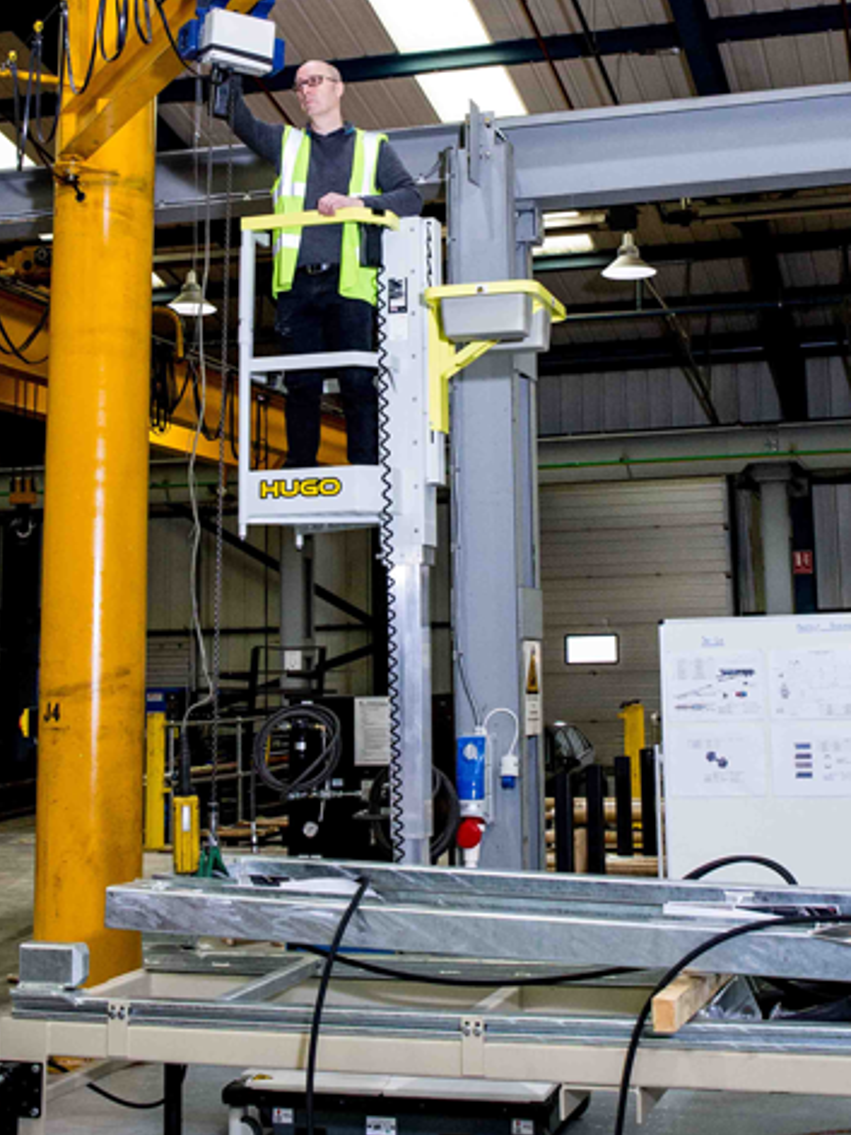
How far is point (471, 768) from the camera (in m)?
6.043
